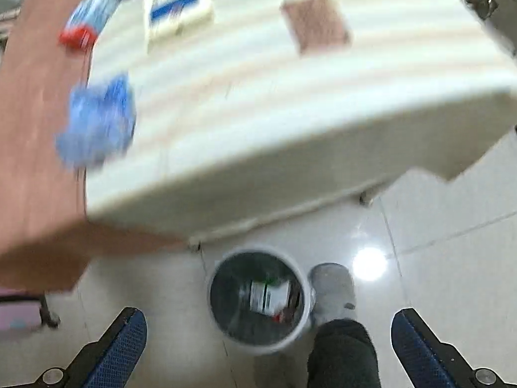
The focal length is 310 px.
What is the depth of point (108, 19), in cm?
29.6
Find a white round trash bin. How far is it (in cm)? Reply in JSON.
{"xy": [260, 298], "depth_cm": 79.4}
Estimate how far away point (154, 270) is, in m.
1.008
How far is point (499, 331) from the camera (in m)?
0.772
